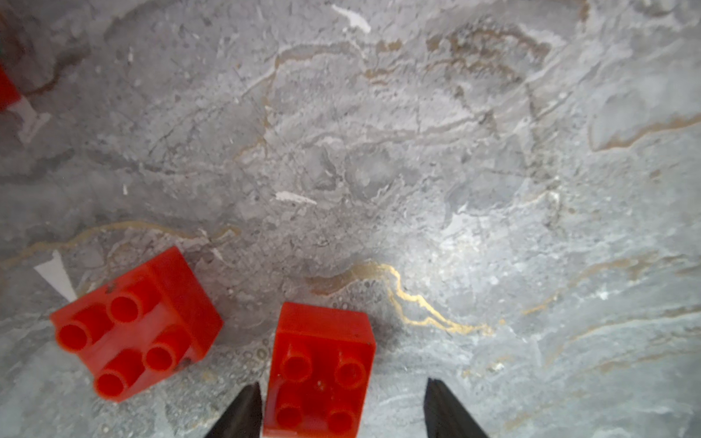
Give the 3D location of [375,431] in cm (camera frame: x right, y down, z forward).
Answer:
(1.0, 8.2, 11.9)

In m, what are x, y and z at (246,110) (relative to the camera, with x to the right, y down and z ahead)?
(-0.033, -0.032, 0.093)

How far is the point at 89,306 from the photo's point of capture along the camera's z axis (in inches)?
3.14

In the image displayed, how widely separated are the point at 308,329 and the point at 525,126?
3.79 inches

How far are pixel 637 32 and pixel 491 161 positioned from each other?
60mm

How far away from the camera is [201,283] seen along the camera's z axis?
0.101m

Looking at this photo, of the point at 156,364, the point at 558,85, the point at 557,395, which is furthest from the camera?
the point at 557,395

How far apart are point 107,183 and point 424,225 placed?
105mm

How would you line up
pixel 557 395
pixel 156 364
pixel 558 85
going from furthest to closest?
pixel 557 395 → pixel 558 85 → pixel 156 364

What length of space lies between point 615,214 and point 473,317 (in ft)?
0.210

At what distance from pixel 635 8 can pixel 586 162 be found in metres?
0.047

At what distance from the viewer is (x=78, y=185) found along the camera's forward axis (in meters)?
0.091

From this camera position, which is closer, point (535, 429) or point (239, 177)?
point (239, 177)

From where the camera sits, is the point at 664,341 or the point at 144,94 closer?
the point at 144,94

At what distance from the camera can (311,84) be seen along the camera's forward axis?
0.094 meters

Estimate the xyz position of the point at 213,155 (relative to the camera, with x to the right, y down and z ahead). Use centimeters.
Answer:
(-4.4, -1.9, 9.4)

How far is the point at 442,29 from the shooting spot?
9.5cm

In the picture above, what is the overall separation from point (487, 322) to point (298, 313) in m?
0.073

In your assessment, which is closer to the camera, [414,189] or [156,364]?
[156,364]

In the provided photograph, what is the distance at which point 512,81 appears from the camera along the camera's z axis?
0.328 ft

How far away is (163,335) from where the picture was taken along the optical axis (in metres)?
0.081

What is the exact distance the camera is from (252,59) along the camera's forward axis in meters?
0.090

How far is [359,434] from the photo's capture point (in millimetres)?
119
